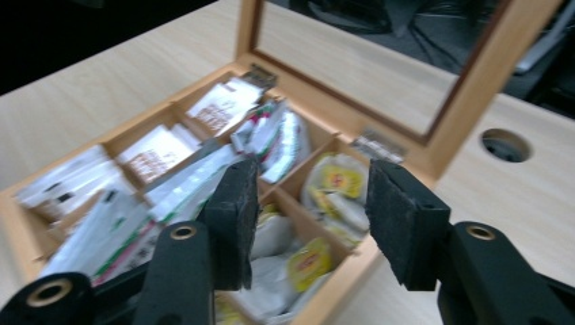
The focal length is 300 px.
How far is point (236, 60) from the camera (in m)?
0.307
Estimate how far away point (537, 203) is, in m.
0.271
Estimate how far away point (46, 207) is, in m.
0.226
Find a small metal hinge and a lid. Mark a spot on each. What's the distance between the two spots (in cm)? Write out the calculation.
Small metal hinge: at (372, 144), depth ~ 22.7 cm
Lid: at (396, 98), depth ~ 37.2 cm
Gap in the image plane ~ 9.9 cm
Depth gap = 37.2 - 22.7 = 14.5 cm
Straight-line distance = sqrt(gap in the image plane**2 + depth gap**2) = sqrt(9.9**2 + 14.5**2) = 17.6 cm
